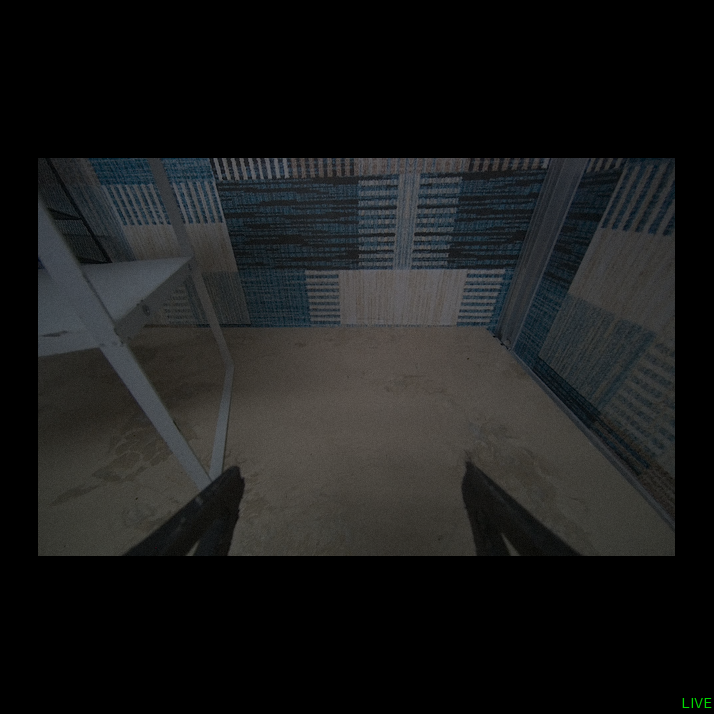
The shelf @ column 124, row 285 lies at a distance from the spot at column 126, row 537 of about 193 millimeters.
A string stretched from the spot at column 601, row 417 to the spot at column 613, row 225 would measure 232 millimeters.
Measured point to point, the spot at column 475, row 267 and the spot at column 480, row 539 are 459 millimeters apart.
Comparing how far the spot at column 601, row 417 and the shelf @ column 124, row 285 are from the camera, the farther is the spot at column 601, row 417.
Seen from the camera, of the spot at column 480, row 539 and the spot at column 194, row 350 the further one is the spot at column 194, row 350.
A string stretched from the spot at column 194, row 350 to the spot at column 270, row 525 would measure 348 millimeters.
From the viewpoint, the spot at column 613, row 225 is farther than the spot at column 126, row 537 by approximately 101 millimeters.
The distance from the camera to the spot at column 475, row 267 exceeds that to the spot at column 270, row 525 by 247 millimeters.
